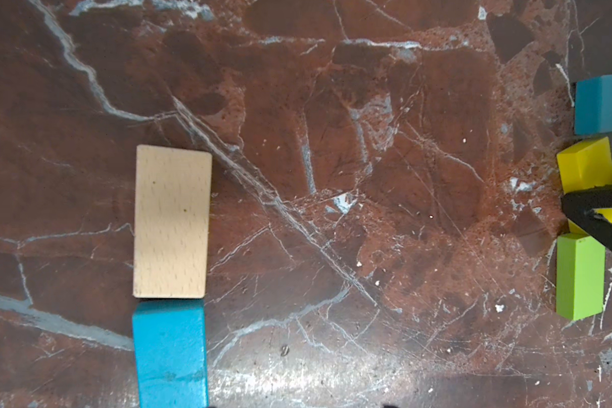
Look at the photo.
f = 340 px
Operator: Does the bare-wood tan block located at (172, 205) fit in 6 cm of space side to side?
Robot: Yes
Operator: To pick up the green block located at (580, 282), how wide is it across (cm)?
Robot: ~2.8 cm
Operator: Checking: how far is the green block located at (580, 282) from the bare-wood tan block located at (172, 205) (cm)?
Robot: ~24.1 cm
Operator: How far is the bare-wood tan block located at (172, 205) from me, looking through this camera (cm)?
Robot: ~14.1 cm
